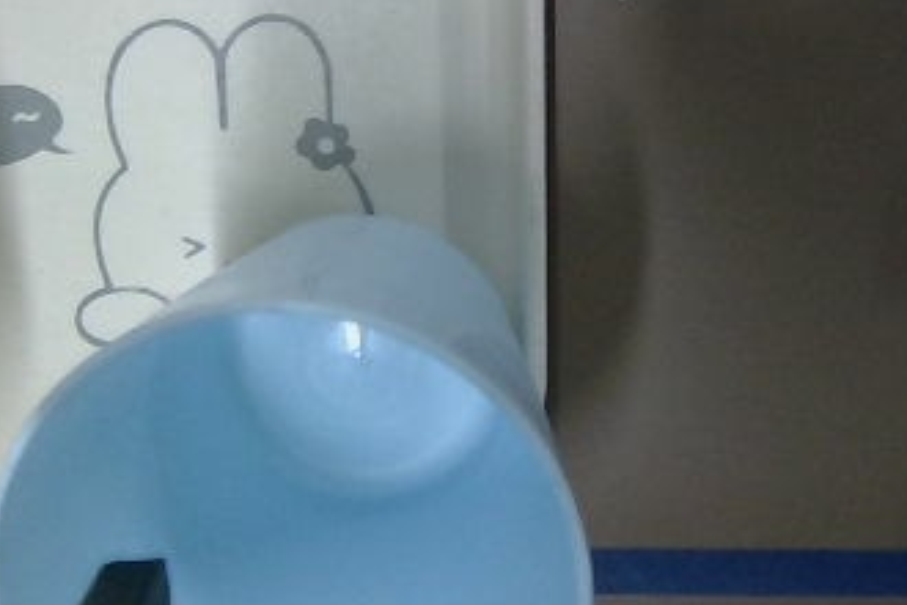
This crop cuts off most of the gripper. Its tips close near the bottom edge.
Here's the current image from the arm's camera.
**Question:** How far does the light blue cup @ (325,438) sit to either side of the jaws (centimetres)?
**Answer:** 4.1 cm to the left

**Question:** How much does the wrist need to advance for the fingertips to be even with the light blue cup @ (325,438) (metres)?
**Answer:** about 0.084 m

